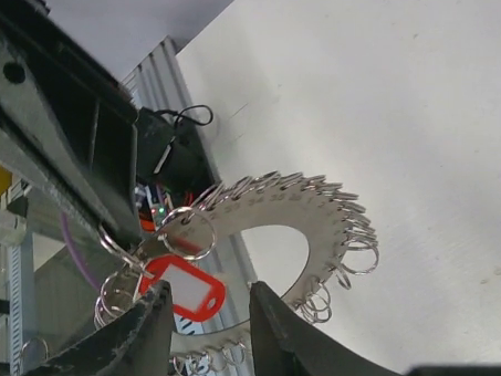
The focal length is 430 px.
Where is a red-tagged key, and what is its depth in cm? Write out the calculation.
Pixel: (197, 291)
Edge pixels: (146, 267), (219, 308)
Size in pixels = sqrt((219 - 146)^2 + (308 - 267)^2) = 84 px
Physical size ≈ 3.6 cm
Distance = focal length * physical size / size in pixels = 430 * 3.6 / 84 = 18.4 cm
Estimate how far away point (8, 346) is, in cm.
75.7
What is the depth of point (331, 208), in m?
0.20
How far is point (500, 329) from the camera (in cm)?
33.0
